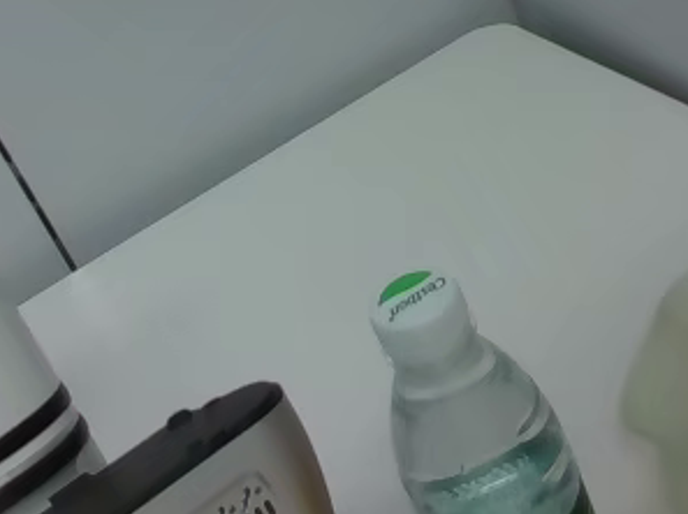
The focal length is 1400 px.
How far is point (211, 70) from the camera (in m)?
0.935
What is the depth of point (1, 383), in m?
0.449
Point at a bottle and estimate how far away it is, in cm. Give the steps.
Location: (487, 464)
Endpoints: (415, 504), (567, 441)
Apparent size = √((567 - 415)² + (504 - 441)²) = 165 px
Actual size ≈ 5.8 cm
Distance = focal length × actual size / apparent size = 1400 × 5.8 / 165 = 49.2 cm
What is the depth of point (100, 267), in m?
0.907
